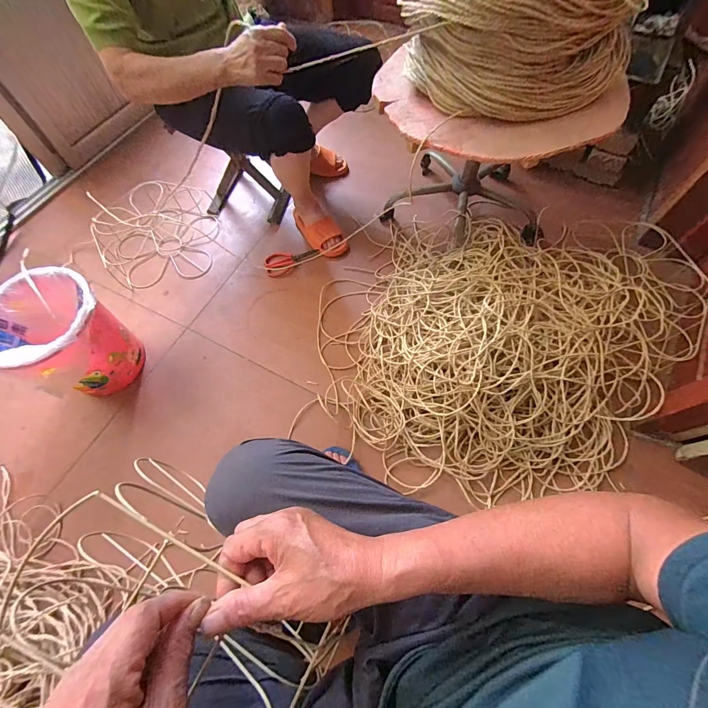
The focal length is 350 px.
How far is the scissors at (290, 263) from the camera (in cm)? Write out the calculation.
Edge pixels: (265, 270), (316, 250)
Actual size parallel to the image plane ≈ 17.3 cm
Size in the image = √((316 − 265)² + (270 − 250)²) = 55 px
Depth = focal length × actual size / size in the image = 350 × 17.3 / 55 = 110.1 cm
